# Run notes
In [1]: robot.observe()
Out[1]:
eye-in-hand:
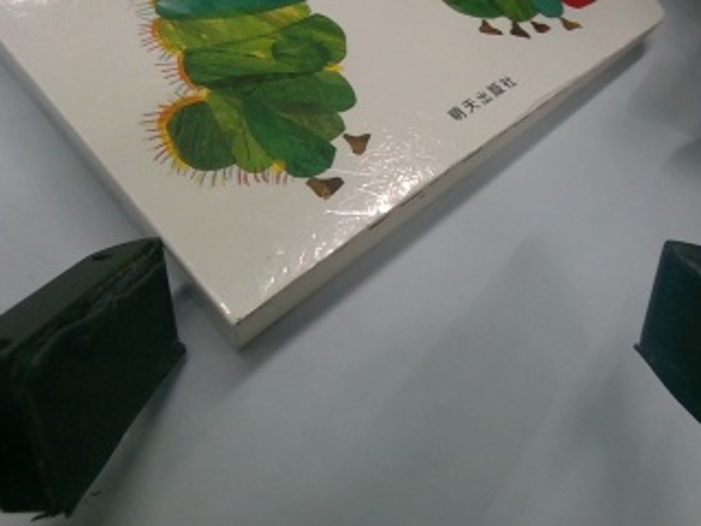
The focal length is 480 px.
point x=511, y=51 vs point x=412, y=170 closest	Point x=412, y=170
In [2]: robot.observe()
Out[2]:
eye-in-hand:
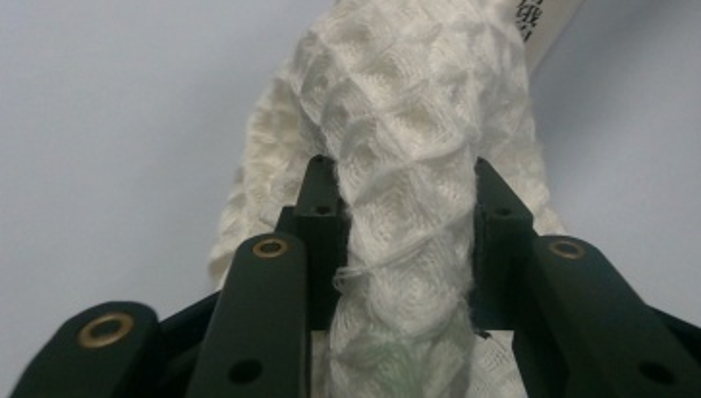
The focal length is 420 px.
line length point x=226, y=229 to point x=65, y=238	75 mm
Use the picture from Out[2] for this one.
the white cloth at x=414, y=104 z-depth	80 mm
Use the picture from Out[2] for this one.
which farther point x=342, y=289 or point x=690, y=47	Point x=690, y=47
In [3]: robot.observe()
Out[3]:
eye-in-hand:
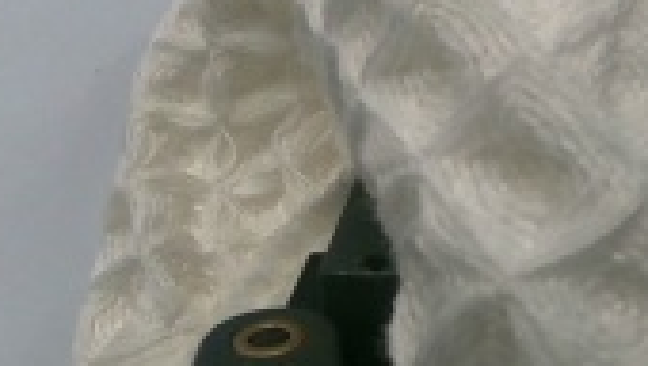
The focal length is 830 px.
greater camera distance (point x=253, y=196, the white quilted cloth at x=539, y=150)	Point x=253, y=196
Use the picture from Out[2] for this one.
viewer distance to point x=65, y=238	150 mm
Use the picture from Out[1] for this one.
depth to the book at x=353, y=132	103 mm
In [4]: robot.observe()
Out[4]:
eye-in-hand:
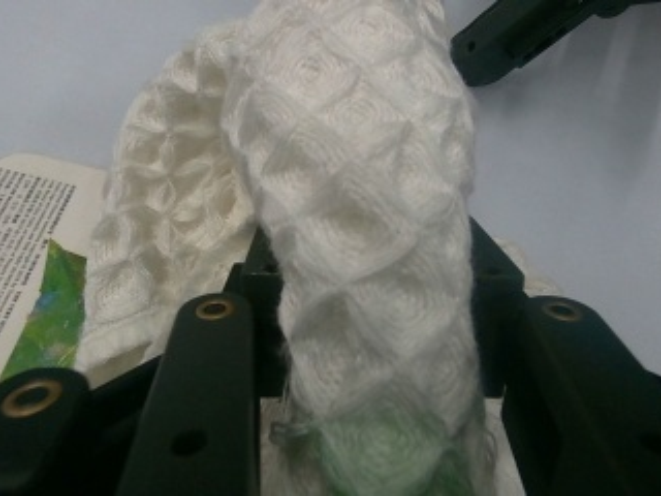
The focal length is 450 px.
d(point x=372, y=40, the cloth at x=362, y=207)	31 mm
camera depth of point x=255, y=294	79 mm
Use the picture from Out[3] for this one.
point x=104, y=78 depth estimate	157 mm
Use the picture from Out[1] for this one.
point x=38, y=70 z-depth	100 mm
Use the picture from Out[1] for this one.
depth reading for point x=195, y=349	98 mm
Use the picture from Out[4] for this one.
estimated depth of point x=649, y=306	129 mm
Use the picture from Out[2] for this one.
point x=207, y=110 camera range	168 mm
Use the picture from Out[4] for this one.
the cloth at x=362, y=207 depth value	65 mm
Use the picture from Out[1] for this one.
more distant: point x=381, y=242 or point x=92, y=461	Point x=381, y=242
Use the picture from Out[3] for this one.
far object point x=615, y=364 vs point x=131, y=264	Point x=131, y=264
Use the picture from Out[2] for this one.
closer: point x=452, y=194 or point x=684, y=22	Point x=452, y=194
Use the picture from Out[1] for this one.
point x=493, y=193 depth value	124 mm
